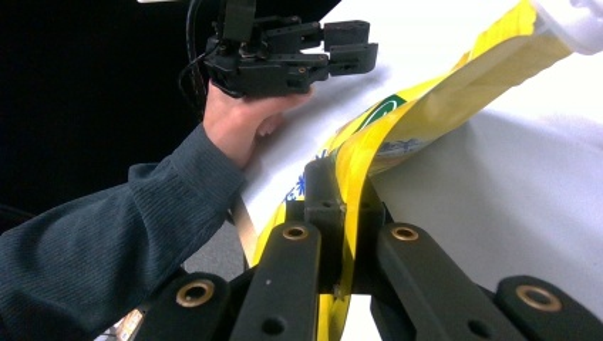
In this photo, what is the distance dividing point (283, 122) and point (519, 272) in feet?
0.82

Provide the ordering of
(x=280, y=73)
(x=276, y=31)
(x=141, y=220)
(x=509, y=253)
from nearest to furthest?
(x=509, y=253), (x=280, y=73), (x=276, y=31), (x=141, y=220)

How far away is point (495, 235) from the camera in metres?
0.18

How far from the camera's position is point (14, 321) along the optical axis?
0.28 m

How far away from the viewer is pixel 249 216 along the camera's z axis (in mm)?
307

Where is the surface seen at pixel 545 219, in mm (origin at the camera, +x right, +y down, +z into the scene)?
(135, 27, 170)

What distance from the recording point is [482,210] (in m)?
0.19

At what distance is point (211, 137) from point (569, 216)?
265 millimetres

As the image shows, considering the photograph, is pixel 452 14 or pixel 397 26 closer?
pixel 452 14

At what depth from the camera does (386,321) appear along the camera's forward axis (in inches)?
2.77

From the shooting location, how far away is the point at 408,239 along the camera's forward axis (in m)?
0.07

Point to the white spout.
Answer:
[572,22]

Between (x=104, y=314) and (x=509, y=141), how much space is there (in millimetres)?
396

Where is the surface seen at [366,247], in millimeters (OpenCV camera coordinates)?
(17, 20, 81)

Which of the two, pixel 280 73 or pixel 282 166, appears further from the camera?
pixel 282 166

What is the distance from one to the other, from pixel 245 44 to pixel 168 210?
0.17 m

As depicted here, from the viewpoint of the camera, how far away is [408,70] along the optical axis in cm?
28.0

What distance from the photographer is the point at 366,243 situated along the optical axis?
0.08 meters

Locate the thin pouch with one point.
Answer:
(427, 107)
